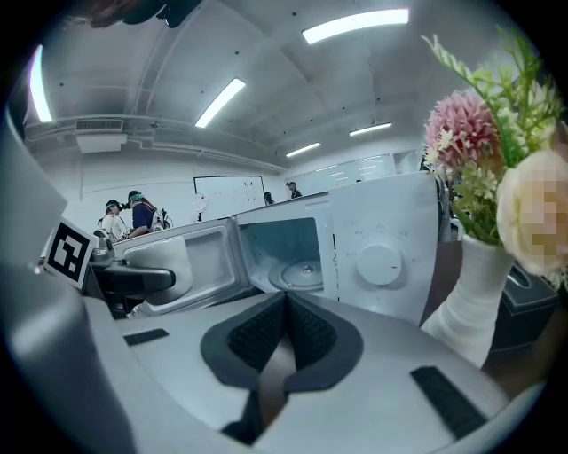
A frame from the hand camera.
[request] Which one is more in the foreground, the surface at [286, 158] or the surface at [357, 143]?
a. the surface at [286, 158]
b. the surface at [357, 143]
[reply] b.
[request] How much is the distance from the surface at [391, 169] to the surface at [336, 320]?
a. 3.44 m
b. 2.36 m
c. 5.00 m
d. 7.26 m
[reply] c.
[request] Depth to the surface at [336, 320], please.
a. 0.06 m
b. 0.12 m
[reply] a.
